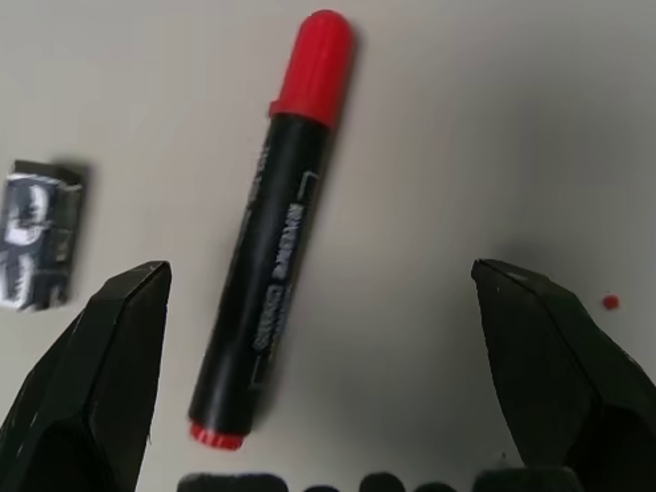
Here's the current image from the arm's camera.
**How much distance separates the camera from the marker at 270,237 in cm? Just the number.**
14.2

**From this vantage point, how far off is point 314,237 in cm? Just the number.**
15.1

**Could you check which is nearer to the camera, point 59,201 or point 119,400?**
point 119,400

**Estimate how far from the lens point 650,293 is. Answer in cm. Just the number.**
14.5

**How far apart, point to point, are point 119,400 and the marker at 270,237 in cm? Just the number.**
6.8

